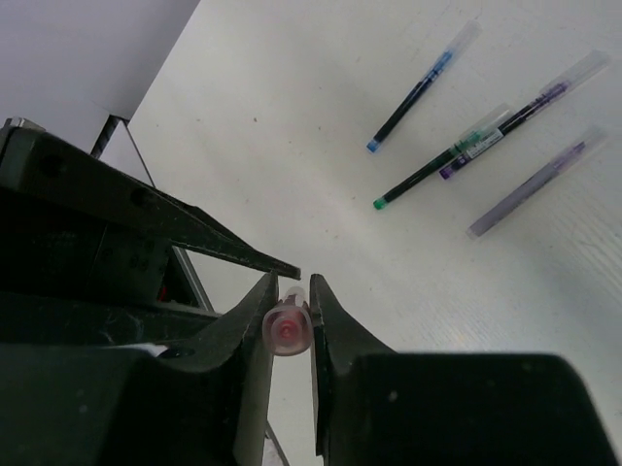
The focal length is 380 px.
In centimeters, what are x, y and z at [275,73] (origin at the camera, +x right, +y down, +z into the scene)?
(-4.5, -20.8, 47.6)

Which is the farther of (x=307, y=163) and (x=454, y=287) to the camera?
(x=307, y=163)

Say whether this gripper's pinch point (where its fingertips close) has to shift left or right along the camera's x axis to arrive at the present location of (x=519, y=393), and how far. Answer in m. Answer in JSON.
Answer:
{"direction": "right", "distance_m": 0.024}

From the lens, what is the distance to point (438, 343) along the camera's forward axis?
0.335 meters

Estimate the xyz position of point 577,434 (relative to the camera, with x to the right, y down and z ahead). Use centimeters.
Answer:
(2.1, 1.6, 3.0)

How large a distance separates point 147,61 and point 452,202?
59.4 centimetres

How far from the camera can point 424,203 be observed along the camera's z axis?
351mm

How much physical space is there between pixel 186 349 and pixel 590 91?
0.340 meters

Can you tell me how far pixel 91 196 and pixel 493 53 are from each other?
335 mm

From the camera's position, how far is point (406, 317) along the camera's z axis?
353 millimetres

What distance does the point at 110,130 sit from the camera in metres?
0.719

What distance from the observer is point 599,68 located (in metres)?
0.281

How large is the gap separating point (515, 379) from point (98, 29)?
73.5 cm

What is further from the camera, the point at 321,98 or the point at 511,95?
the point at 321,98

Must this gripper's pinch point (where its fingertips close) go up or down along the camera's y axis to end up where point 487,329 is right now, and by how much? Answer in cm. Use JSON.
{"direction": "down", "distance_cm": 5.9}

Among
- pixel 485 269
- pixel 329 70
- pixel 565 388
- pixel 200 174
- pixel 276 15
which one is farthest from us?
pixel 200 174

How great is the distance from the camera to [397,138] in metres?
0.371

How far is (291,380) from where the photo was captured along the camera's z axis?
1.394 feet

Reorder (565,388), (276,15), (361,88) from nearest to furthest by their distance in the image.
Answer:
(565,388) < (361,88) < (276,15)

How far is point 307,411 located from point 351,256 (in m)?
0.174

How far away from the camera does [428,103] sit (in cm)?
35.6

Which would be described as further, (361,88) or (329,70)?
(329,70)

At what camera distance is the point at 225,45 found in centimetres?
53.7

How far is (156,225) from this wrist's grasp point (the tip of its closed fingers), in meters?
0.062

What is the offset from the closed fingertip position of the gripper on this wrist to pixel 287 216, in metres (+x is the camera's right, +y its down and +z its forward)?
(-0.022, -0.043, 0.297)

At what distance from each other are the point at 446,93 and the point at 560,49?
0.293ft

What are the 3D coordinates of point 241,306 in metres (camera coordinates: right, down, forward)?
(-0.019, 0.019, 0.106)
